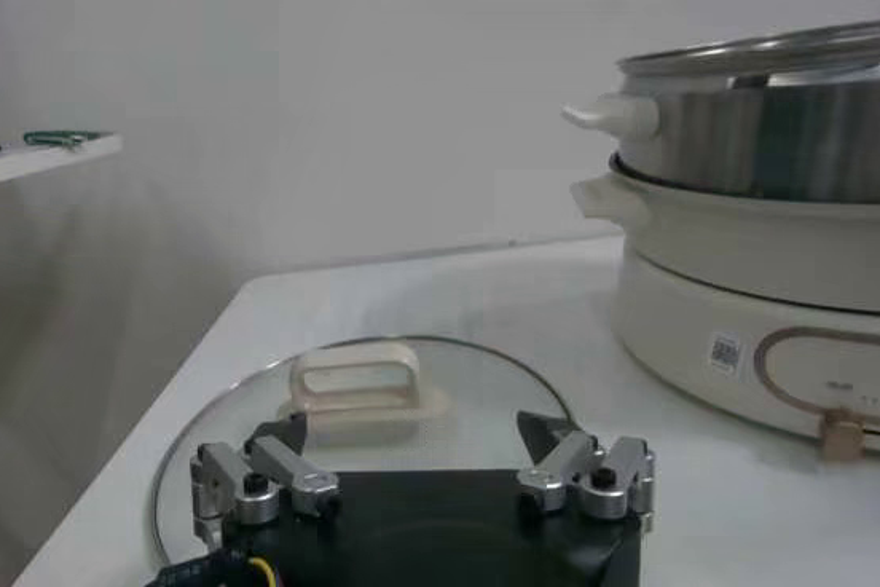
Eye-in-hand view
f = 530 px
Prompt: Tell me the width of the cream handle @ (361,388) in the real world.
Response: about 4.4 centimetres

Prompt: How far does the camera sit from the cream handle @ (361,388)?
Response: about 35.6 centimetres

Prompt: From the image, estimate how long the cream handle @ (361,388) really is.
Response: about 8.4 centimetres

